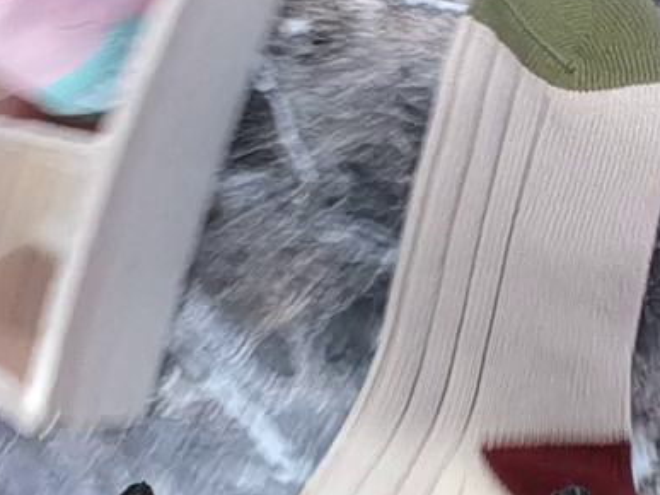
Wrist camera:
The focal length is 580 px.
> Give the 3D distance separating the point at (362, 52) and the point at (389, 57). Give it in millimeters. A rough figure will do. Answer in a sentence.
The real-world distance between the point at (362, 52) and the point at (389, 57) is approximately 10 mm.
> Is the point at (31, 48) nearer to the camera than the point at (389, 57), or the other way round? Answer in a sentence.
Comparing the point at (389, 57) and the point at (31, 48), the smaller distance from the camera belongs to the point at (31, 48).
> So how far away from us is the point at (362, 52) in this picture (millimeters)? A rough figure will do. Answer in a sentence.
The point at (362, 52) is at a depth of 194 mm.
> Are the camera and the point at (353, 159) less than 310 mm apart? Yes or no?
yes
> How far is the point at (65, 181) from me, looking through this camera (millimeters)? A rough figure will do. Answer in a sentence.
From the look of it, the point at (65, 181) is 216 mm from the camera.
